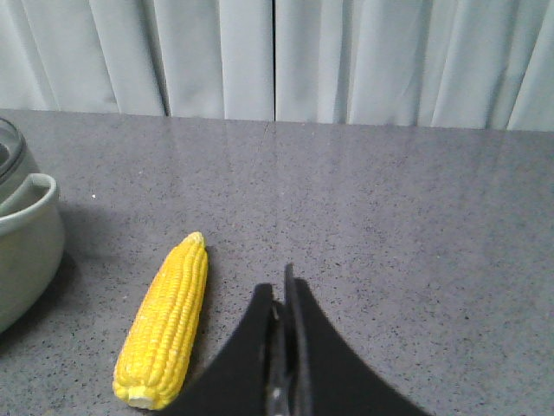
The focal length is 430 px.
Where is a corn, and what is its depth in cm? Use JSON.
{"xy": [164, 325], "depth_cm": 32.4}
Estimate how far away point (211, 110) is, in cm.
75.7
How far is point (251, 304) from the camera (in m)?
0.10
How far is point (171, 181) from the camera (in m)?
0.58
